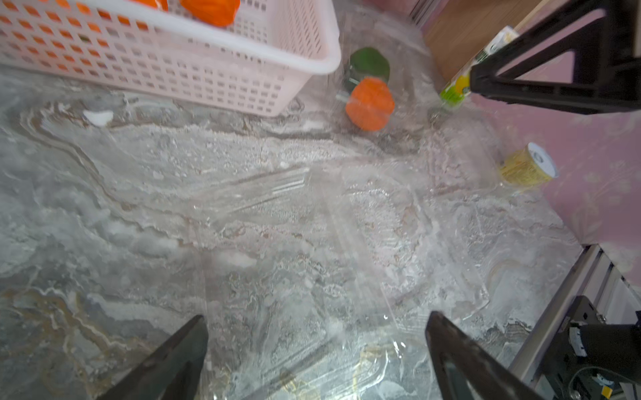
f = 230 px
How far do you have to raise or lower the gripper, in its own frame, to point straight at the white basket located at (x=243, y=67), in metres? Move the gripper 0.094 m up.
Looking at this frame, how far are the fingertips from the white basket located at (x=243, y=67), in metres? Distance is 0.197 m.
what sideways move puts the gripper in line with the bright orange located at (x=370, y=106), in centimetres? It comes to 7.1 cm right.
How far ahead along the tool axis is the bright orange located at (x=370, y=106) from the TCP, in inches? Close to 10.2 in.
